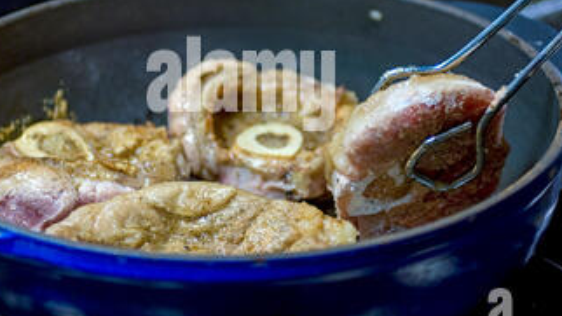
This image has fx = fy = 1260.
Tell me how far into the scene the searing meat @ 205,220 sits, measured from the camera. Answer in a sentence. -> From the viewpoint of this photo, the searing meat @ 205,220 is 48.8 cm away.
